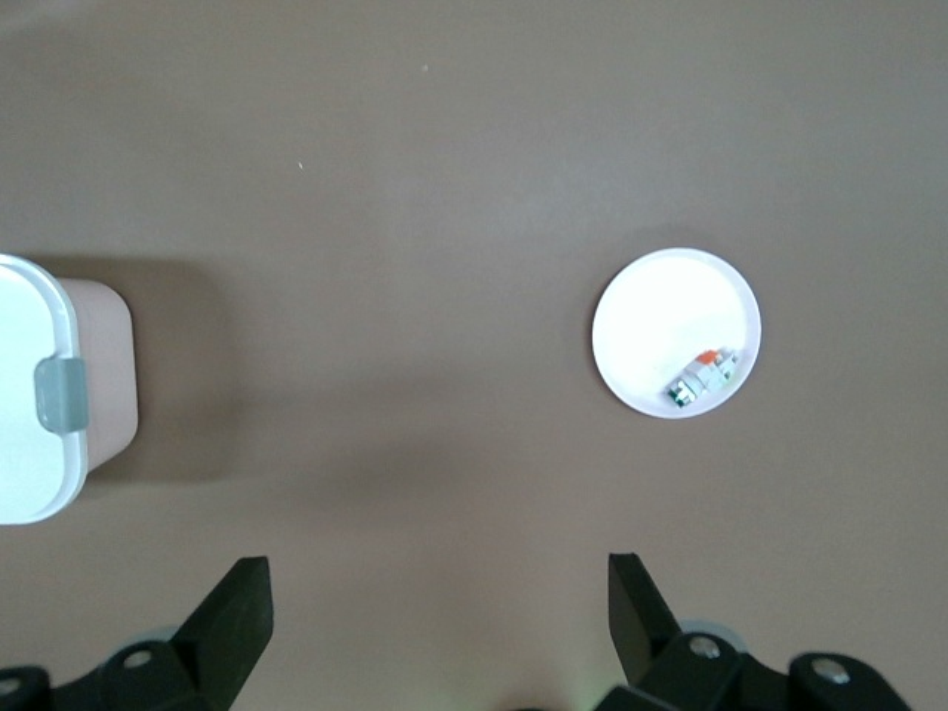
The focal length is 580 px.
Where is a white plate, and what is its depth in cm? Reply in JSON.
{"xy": [645, 304], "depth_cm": 62.9}
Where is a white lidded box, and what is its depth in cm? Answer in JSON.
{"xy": [30, 402], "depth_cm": 49.1}
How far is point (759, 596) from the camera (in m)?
0.68
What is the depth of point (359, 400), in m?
0.65
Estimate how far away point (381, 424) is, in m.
0.65
